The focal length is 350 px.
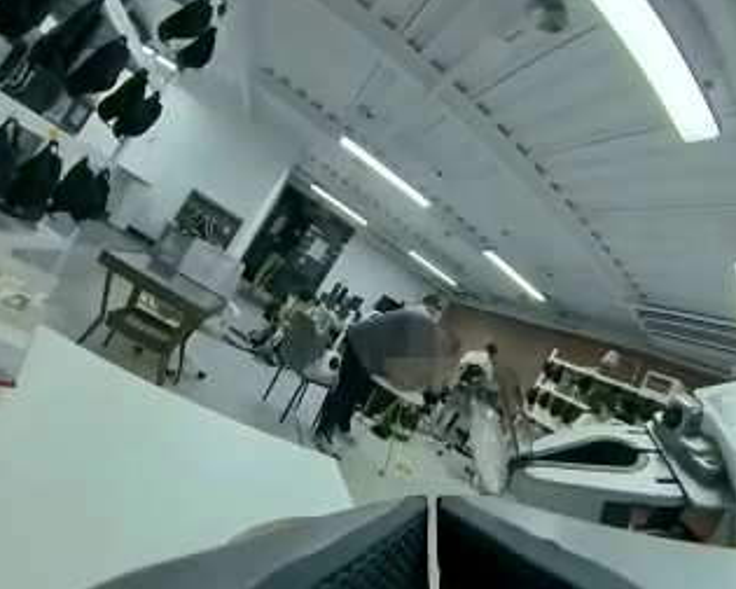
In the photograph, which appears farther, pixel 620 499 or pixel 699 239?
pixel 699 239

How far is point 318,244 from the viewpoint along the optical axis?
473.0 cm

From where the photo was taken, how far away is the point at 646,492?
0.139m

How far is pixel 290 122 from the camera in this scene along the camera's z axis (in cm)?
477.1

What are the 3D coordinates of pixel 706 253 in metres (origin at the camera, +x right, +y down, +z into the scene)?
(2.714, -0.399, 2.093)

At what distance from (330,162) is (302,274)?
61.76 inches

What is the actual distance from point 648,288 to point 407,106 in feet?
10.351

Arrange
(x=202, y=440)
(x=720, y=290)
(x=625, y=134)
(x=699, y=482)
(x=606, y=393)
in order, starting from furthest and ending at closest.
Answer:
(x=606, y=393), (x=720, y=290), (x=625, y=134), (x=202, y=440), (x=699, y=482)

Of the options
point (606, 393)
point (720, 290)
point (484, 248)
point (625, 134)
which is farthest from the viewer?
point (484, 248)

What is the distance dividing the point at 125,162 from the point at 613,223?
19.283ft

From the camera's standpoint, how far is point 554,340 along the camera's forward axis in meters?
4.308

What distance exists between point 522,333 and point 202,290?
151.43 inches

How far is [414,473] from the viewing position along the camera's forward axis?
2925mm

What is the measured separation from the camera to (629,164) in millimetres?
2040

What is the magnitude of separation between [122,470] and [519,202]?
12.342ft

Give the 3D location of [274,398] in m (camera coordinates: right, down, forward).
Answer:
(-0.812, 0.875, 2.934)

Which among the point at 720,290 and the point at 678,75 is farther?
the point at 720,290

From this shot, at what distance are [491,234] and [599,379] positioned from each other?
2.280m

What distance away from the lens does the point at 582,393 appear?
3.597 m

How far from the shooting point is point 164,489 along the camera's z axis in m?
0.344

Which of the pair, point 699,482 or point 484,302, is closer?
point 699,482

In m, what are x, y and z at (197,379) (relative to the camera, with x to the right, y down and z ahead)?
(-1.226, 0.586, 2.405)

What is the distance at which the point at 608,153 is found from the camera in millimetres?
2092
